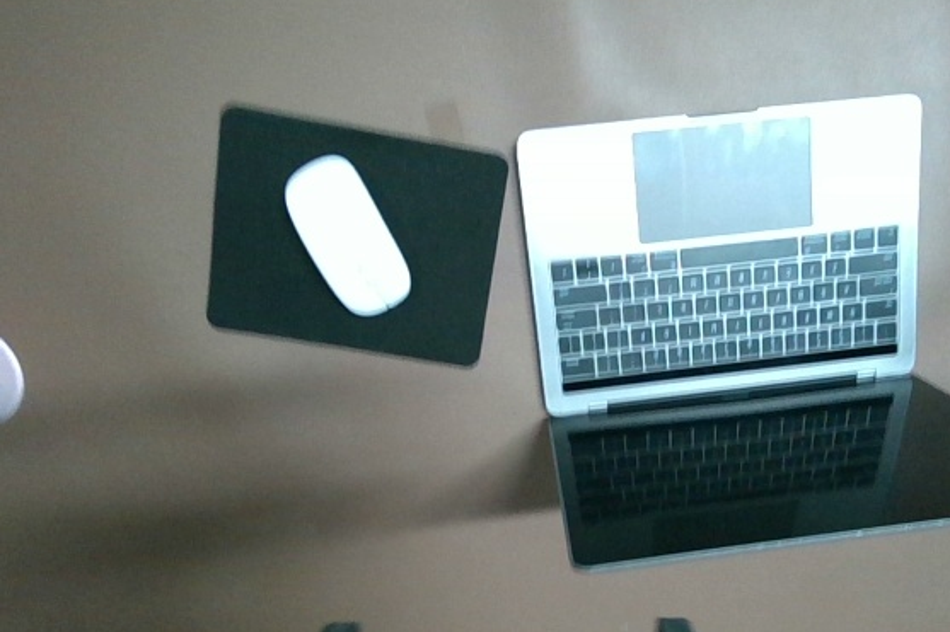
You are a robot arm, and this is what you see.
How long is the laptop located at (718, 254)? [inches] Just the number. 11.8
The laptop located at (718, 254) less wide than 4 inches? no
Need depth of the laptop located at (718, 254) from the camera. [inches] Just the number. 19.8
